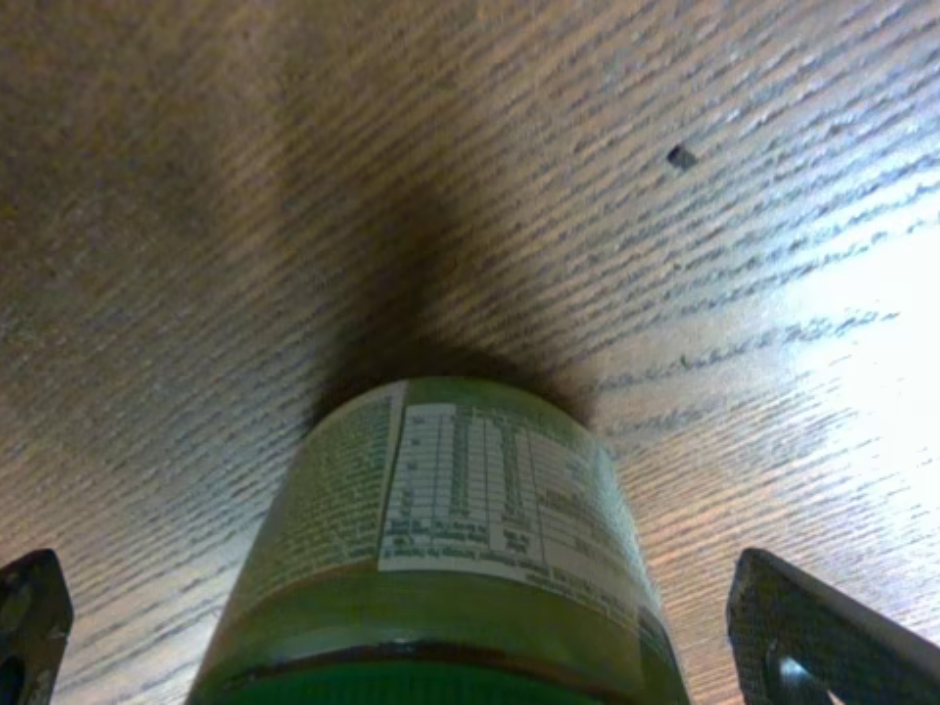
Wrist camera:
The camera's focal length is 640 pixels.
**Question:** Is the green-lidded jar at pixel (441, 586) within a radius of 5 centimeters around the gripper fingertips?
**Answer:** Yep.

